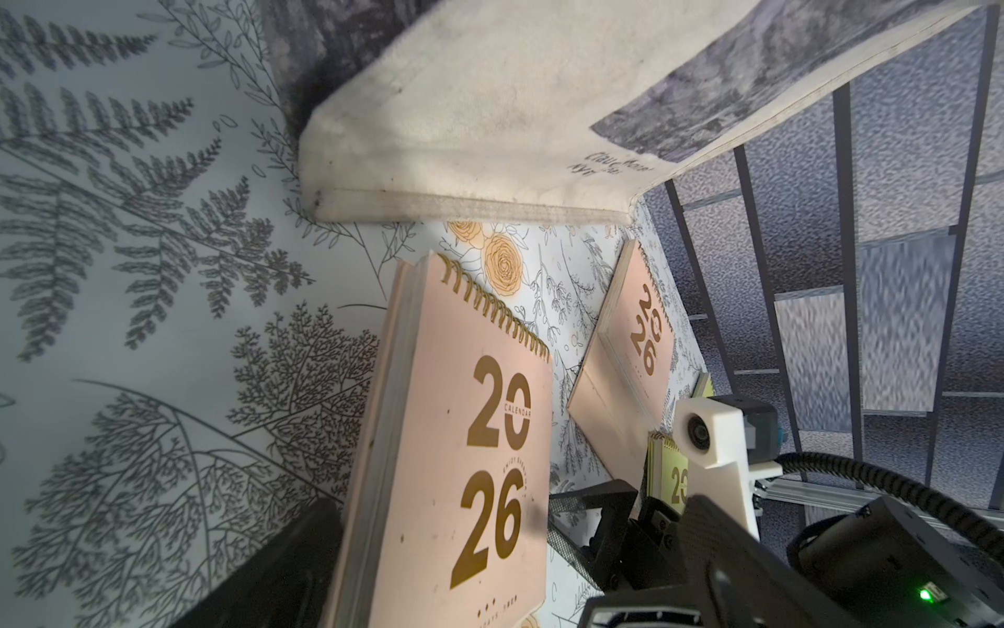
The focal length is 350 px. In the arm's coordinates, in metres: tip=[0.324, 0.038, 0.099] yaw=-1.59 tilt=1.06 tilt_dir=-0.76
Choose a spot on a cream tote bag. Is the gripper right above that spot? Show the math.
Cream tote bag: at (488, 108)
Where the gripper would land: (433, 492)
Offset right in the picture ≈ 0.000 m
Offset up in the picture ≈ 0.124 m
Picture right, in the arm's axes = (cos(yaw), sin(yaw)) = (cos(-1.59), sin(-1.59)) = (-0.019, -1.000)
Picture up, in the arm's axes = (-sin(yaw), cos(yaw)) = (1.000, -0.019)
Move = offset right × picture right + offset up × picture up = 0.000 × (-0.019, -1.000) + 0.124 × (1.000, -0.019) = (0.124, -0.002) m
Goal = tip + move = (0.324, 0.038) + (0.124, -0.002) = (0.448, 0.036) m
Length of the move = √(0.124² + (-0.002)²) = 0.124 m
Lined up (within 0.02 m)? 0.124 ≥ 0.02, so no
